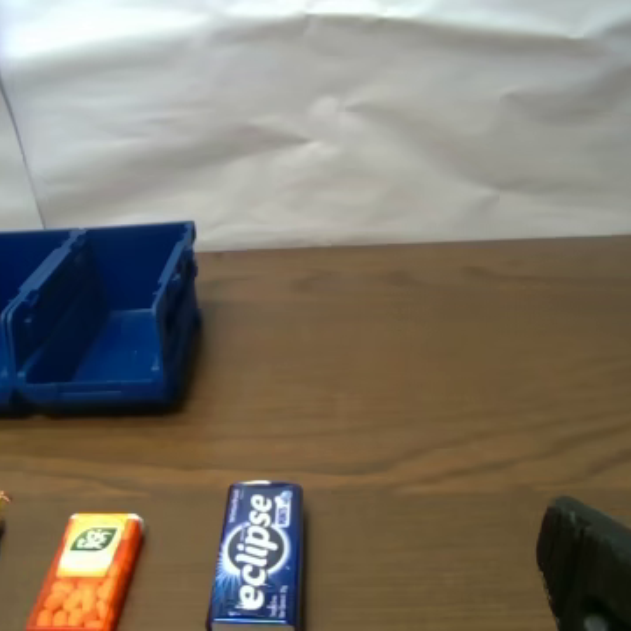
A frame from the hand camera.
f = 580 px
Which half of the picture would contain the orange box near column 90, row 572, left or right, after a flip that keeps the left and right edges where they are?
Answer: left
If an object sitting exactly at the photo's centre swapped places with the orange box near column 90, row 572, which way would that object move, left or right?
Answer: left
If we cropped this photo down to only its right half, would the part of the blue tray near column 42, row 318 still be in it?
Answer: no
